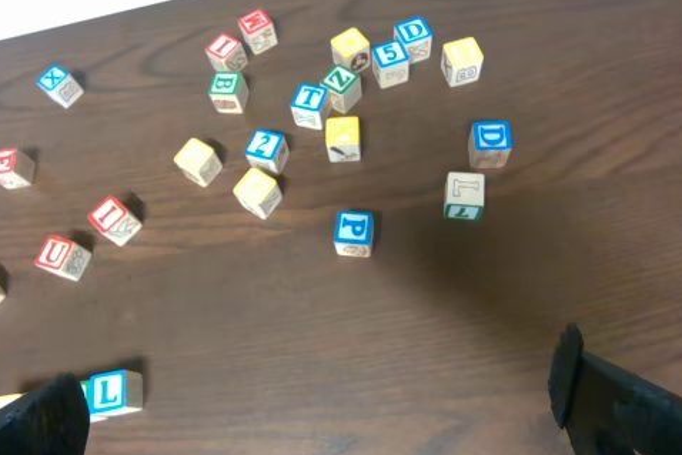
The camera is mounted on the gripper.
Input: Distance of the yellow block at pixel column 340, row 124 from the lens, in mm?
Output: Roughly 429 mm
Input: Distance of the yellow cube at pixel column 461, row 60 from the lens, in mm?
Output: Roughly 439 mm
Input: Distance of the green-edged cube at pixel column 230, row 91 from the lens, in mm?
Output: Roughly 466 mm
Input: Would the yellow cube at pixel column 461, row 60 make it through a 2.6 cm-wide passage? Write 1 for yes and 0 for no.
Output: 0
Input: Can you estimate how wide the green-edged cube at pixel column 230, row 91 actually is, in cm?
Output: Roughly 4.1 cm
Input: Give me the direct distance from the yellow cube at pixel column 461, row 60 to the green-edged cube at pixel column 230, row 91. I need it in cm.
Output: Roughly 22.7 cm
